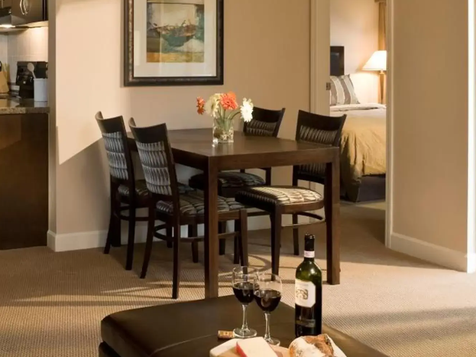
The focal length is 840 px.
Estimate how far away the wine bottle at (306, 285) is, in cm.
234.6
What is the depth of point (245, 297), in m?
2.346
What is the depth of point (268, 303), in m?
2.285
